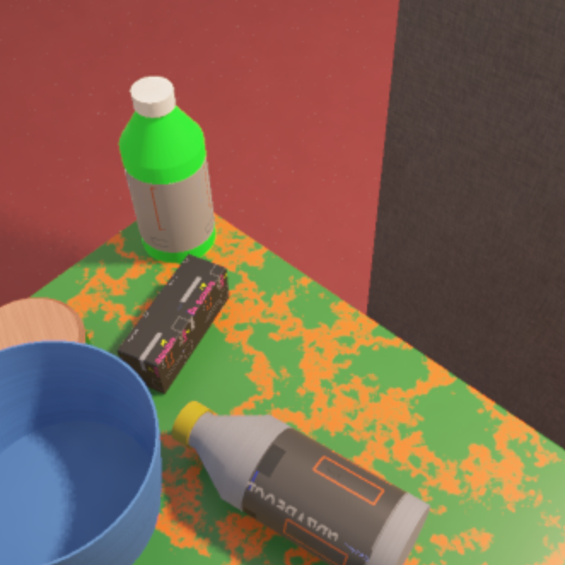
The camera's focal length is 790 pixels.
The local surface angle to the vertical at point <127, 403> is 8 degrees.
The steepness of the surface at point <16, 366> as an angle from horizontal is 84 degrees.
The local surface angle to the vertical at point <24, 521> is 90 degrees.
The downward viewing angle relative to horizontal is 51 degrees.
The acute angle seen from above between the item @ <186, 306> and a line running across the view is 64 degrees.
